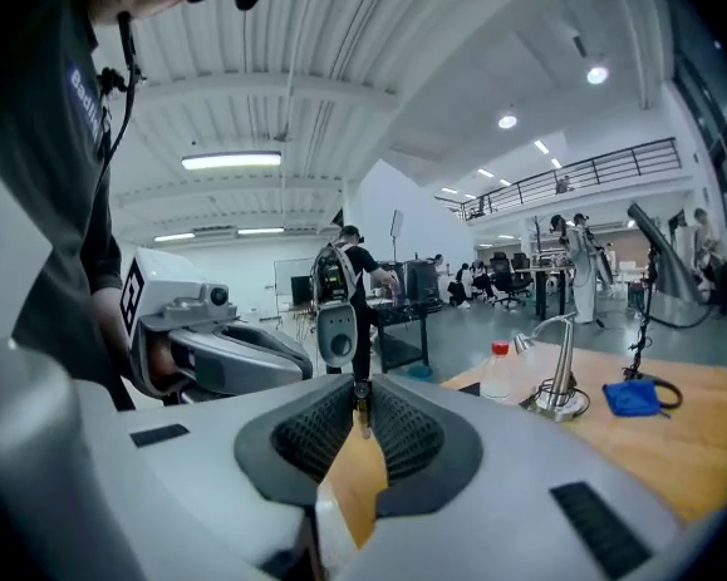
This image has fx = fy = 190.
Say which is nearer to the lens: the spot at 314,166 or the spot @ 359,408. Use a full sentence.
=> Comparing the spot at 314,166 and the spot @ 359,408, the smaller distance from the camera belongs to the spot @ 359,408.
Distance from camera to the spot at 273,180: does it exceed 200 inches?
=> No
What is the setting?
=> It is a large, bright indoor workspace with a white ceiling and an upper level with railings.
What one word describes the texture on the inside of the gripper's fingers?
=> Grid
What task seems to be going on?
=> The gripper seems to be holding a small, thin object above the table.
